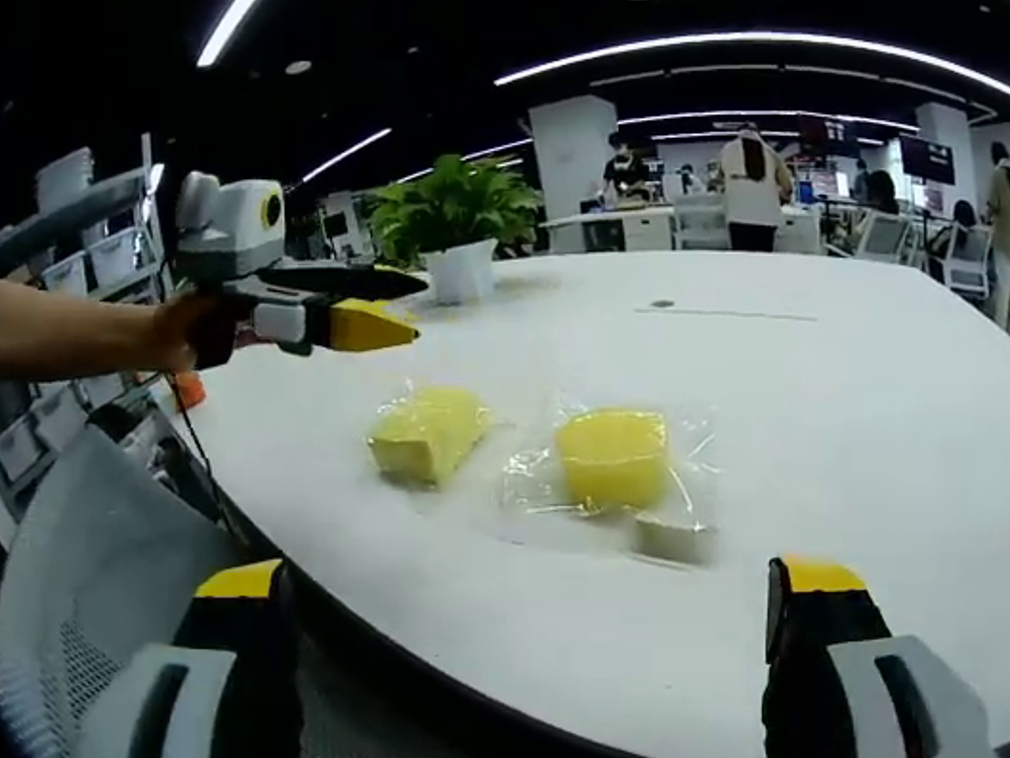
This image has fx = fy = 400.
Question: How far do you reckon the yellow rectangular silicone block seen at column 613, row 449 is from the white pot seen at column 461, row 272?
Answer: 66.7 centimeters

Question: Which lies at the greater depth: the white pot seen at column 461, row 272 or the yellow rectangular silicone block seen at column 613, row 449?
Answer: the white pot

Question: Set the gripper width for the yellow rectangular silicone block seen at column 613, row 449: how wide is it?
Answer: 6.5 centimeters

